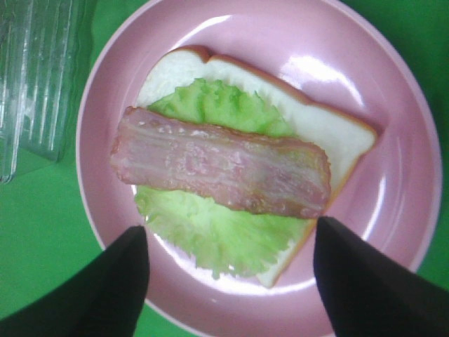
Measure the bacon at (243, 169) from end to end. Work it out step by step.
True size ≈ 13.4 cm
Edge pixels: (114, 144), (330, 186)
Apparent size = √((330 - 114)² + (186 - 144)²) = 220 px
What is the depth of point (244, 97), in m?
0.185
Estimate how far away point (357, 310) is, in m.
0.088
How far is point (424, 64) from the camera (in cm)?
17.7
